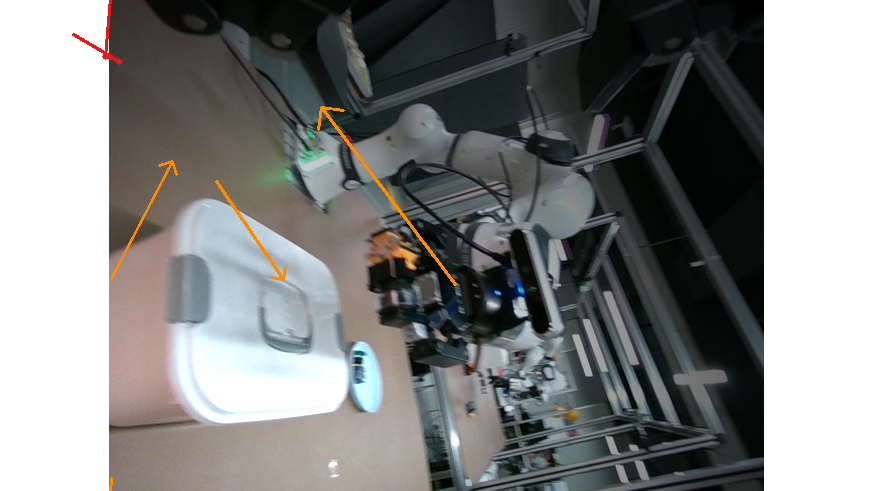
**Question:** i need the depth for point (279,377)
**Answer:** 45 cm.

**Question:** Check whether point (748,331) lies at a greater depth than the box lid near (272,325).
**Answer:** Yes.

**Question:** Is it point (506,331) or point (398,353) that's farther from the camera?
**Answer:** Point (398,353).

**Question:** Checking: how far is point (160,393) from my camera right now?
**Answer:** 35 cm.

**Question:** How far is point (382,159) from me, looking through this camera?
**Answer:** 104 cm.

